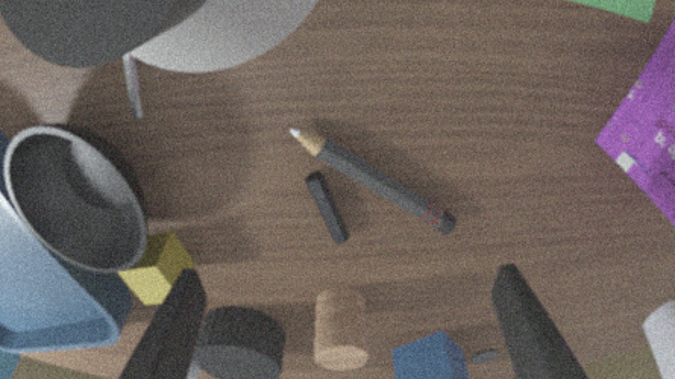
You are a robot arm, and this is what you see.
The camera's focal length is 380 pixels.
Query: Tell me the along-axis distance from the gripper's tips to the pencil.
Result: 2.6 inches
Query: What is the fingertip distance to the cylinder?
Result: 4.0 inches
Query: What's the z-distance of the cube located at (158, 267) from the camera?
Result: 6.9 inches
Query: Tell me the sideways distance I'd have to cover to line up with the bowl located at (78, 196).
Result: left: 6.1 inches
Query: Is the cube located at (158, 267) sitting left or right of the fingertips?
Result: left
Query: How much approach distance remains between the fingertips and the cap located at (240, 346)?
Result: 1.9 inches
